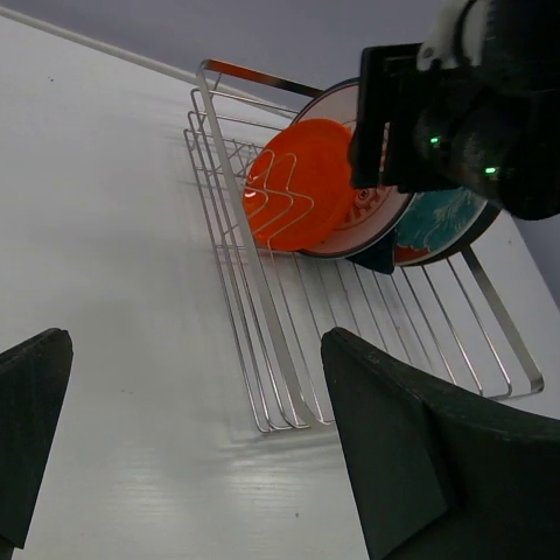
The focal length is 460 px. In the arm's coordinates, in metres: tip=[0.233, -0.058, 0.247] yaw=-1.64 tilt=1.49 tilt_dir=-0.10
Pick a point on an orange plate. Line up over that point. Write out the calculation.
Orange plate: at (300, 195)
Going straight down, the gripper lands at: (74, 479)
Error right in the picture ≈ 0.181 m
Error up in the picture ≈ 0.288 m
Picture right, in the arm's axes = (cos(yaw), sin(yaw)) = (cos(-1.64), sin(-1.64)) = (-0.069, -0.998)
Picture up, in the arm's axes = (-sin(yaw), cos(yaw)) = (0.998, -0.069)
Move = error right × picture right + error up × picture up = 0.181 × (-0.069, -0.998) + 0.288 × (0.998, -0.069) = (0.275, -0.201) m
Target = tip + move = (0.233, -0.058) + (0.275, -0.201) = (0.508, -0.259) m
Length of the move = √(0.275² + (-0.201)²) = 0.341 m
Lined up before moving (within 0.02 m)? 0.341 ≥ 0.02, so no
